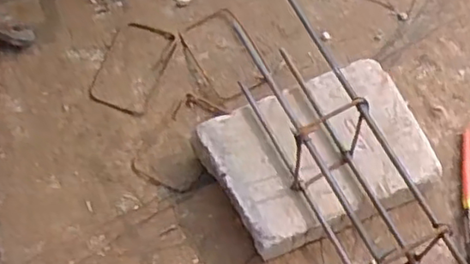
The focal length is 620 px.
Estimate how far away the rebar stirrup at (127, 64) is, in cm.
93.2
